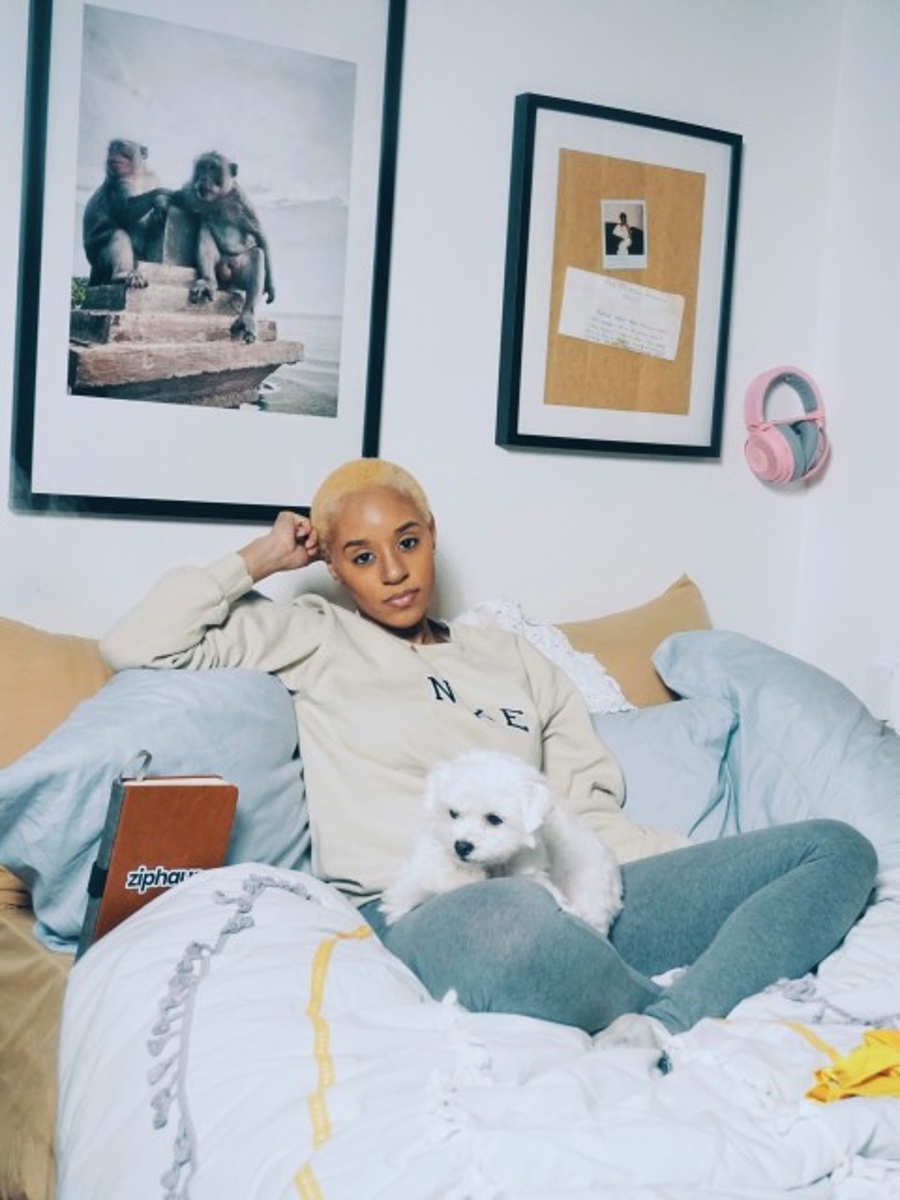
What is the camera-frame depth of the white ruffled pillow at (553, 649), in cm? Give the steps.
Opposite edges: (478, 604), (631, 708)
Actual size across the line of sight: about 32.0 cm
Apparent size = sqrt((631 - 478)^2 + (708 - 604)^2) = 185 px
Focal length: about 1340 px
Distance from the camera = focal length * actual size / apparent size = 1340 * 32.0 / 185 = 231.8 cm
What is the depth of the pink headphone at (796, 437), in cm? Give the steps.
Opposite edges: (786, 366), (786, 487)
Actual size across the line of sight: about 25.5 cm
Apparent size = 487 - 366 = 121 px
Distance from the camera = focal length * actual size / apparent size = 1340 * 25.5 / 121 = 282.4 cm
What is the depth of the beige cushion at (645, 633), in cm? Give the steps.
Opposite edges: (569, 641), (699, 590)
Actual size across the line of sight: about 25.9 cm
Apparent size = sqrt((699 - 569)^2 + (641 - 590)^2) = 140 px
Distance from the camera = focal length * actual size / apparent size = 1340 * 25.9 / 140 = 247.9 cm
